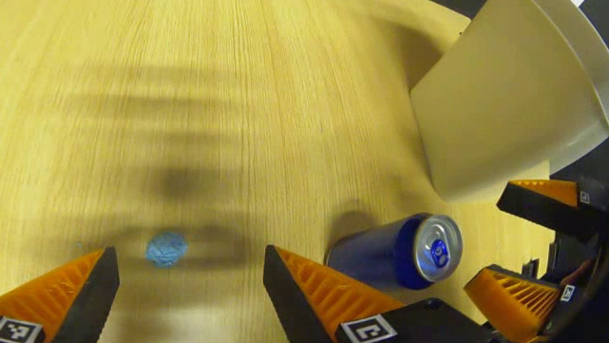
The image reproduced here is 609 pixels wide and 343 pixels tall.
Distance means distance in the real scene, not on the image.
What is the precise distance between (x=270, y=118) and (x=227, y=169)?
0.223 ft

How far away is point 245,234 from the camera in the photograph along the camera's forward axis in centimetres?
21.4

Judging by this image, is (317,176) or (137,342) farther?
(317,176)

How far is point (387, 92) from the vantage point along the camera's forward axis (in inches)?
13.76

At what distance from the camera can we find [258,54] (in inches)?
11.21

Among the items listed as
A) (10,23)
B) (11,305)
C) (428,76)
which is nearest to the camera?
(11,305)

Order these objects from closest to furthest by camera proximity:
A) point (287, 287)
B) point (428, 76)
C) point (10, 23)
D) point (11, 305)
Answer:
1. point (11, 305)
2. point (287, 287)
3. point (10, 23)
4. point (428, 76)

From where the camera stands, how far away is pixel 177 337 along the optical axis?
6.56 inches

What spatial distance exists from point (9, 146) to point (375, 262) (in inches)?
10.96

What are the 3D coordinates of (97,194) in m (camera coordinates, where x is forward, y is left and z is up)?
(0.172, 0.138, -0.022)

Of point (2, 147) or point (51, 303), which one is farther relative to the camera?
point (2, 147)

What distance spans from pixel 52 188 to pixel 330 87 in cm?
27.6

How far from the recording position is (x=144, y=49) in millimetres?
229

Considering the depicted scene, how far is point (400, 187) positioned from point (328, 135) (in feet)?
0.320

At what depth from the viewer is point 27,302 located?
0.220 ft

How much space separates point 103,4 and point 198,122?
0.201m

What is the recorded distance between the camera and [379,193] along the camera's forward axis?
0.285m

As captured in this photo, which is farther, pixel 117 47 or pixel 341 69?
pixel 341 69

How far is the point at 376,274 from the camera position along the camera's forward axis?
18.4 centimetres

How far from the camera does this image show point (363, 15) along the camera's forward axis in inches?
16.27

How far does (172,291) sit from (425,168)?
0.283 m

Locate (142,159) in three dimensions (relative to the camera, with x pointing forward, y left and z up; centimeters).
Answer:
(19.6, 11.6, 0.8)

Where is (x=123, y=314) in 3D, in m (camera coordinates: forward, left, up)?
(0.155, 0.104, -0.114)
